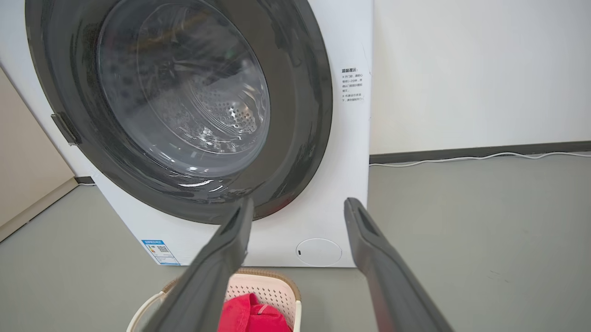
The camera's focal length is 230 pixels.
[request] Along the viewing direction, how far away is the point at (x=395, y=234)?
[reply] 0.641 meters
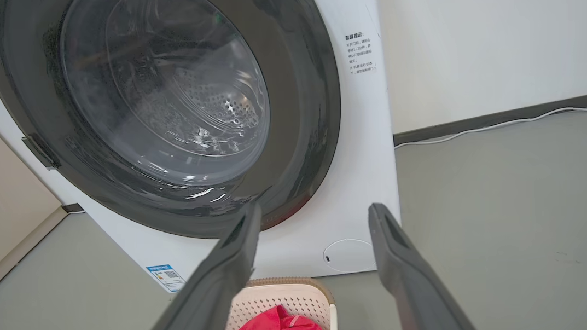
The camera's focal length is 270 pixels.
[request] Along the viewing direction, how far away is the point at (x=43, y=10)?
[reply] 0.326 meters
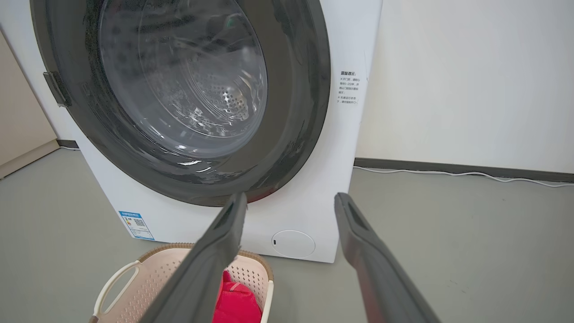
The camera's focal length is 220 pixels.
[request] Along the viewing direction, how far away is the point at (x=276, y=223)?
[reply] 0.536 meters
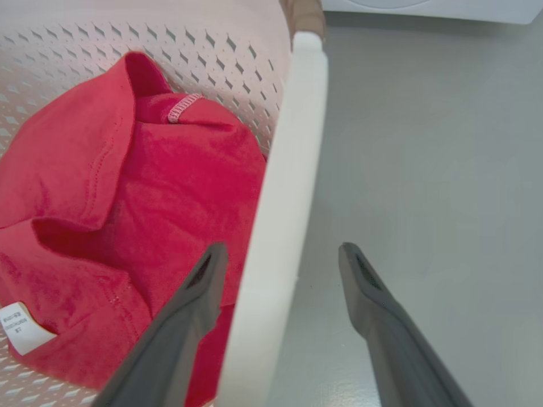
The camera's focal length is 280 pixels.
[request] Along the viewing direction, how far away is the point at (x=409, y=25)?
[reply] 0.237 meters
